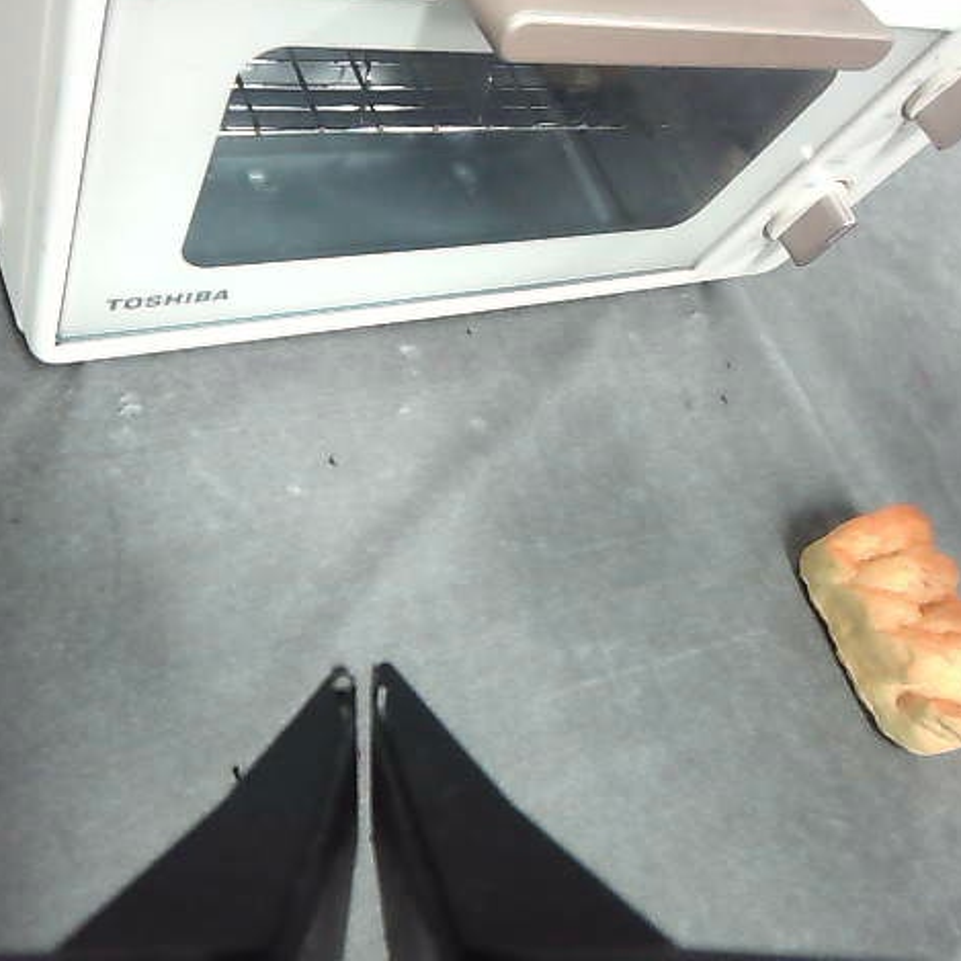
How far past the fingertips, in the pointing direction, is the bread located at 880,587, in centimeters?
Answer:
Something like 23.8 cm.
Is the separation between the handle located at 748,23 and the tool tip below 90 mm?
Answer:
No.
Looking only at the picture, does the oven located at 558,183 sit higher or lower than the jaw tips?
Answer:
The oven located at 558,183 is higher in the picture.
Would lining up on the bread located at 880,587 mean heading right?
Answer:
Yes.
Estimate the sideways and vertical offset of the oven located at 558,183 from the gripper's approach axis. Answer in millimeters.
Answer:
Aligning the claw with the oven located at 558,183 in the gripper's frame takes 94 mm to the right and 44 mm up.
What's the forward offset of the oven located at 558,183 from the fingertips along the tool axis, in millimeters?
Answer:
362 mm more.
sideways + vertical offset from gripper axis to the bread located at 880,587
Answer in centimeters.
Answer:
It's 21.7 cm to the right and 11.3 cm down in the gripper's frame.
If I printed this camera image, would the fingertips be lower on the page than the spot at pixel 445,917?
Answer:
No.
